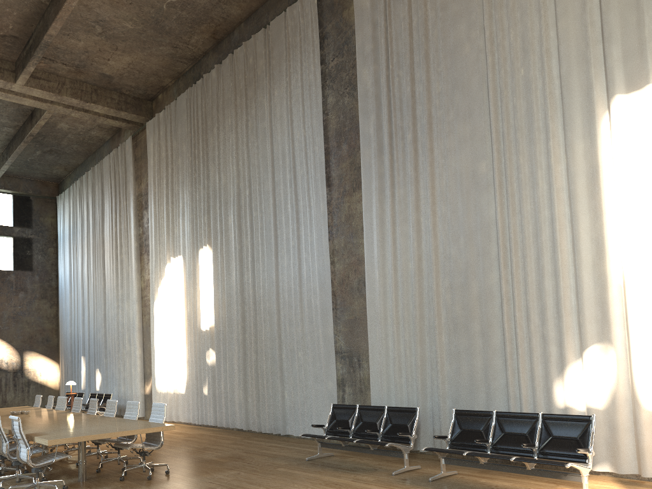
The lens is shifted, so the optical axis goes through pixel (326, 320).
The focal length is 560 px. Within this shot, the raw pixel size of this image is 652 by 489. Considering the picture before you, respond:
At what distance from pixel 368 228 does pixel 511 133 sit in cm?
282

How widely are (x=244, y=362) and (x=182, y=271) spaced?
3.69 m

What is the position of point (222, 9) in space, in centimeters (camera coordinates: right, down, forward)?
(-229, -687, 1236)

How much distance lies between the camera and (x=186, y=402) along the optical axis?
14339mm

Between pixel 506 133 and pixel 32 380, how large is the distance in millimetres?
21116

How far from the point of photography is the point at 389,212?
9.08 metres

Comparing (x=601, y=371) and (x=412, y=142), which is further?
(x=412, y=142)

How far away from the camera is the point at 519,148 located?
741 cm

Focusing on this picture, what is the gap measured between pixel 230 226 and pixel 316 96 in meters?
3.68

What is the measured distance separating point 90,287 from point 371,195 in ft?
45.2

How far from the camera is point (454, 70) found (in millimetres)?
8229

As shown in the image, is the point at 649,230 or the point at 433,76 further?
the point at 433,76

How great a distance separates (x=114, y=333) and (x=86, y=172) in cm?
637

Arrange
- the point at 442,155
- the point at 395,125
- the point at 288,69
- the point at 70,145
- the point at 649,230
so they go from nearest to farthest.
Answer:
the point at 649,230 → the point at 442,155 → the point at 395,125 → the point at 288,69 → the point at 70,145

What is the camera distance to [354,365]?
32.8 feet

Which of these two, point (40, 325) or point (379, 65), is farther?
point (40, 325)

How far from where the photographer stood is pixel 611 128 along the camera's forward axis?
6.53m

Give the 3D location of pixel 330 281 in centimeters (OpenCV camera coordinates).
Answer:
(8, -72, 1029)

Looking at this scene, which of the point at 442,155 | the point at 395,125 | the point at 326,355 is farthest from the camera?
the point at 326,355

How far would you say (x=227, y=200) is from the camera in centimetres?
1297

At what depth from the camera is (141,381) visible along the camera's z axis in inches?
656

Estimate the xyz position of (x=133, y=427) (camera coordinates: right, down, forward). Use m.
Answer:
(-2.57, 1.43, 7.47)

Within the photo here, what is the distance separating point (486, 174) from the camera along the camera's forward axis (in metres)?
7.81
